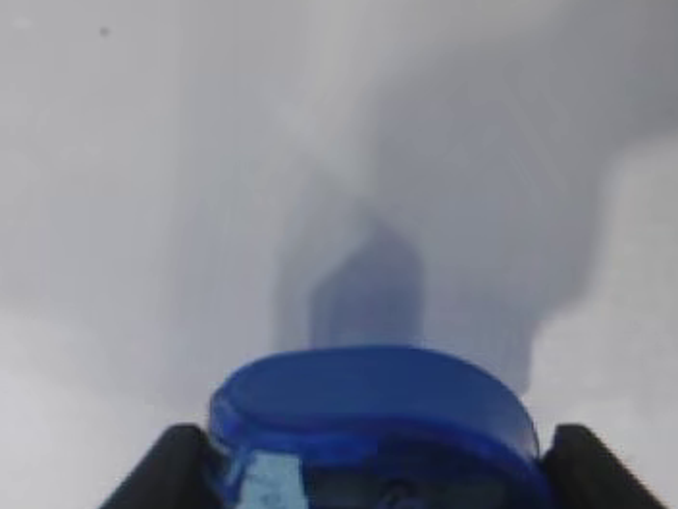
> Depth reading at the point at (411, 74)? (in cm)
about 12.2 centimeters
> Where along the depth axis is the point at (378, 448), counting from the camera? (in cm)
about 9.8 centimeters
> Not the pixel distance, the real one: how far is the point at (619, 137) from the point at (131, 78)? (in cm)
about 6.4 centimeters
